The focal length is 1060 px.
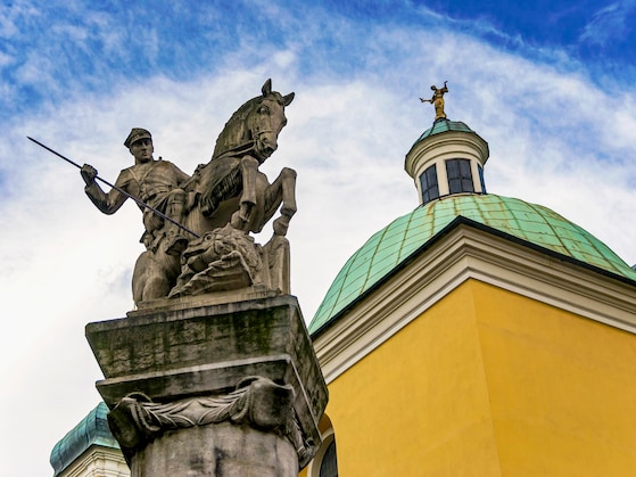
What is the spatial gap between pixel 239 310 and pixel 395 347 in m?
8.61

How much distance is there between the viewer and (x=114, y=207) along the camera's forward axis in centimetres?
629

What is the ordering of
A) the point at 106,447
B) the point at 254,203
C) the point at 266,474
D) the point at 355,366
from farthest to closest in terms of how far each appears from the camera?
the point at 106,447, the point at 355,366, the point at 254,203, the point at 266,474

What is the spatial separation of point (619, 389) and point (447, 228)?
9.64 ft

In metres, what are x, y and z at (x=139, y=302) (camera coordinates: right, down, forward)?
(-0.92, 0.33, 5.45)

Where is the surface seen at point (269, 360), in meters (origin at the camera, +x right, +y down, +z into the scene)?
(-0.23, 0.57, 4.96)

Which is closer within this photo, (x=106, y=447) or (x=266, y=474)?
(x=266, y=474)

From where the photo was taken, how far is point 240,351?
16.4 ft

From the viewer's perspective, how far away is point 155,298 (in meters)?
5.49

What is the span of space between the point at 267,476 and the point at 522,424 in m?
7.51

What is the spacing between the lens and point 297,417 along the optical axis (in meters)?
5.17

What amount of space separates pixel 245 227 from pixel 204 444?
4.68ft

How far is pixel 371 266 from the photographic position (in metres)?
15.5

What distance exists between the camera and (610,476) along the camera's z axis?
39.5 feet

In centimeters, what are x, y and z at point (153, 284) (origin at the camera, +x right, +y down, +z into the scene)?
(-88, 24, 563)

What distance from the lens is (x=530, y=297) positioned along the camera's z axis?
13075 millimetres

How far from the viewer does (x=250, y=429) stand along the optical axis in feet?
15.9

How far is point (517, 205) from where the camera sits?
16095mm

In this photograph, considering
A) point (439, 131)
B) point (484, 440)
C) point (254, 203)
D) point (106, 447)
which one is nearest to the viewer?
point (254, 203)

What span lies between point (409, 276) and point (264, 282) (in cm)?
814

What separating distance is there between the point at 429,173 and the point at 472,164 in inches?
31.2

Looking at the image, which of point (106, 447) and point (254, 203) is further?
point (106, 447)

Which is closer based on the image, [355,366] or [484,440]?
[484,440]
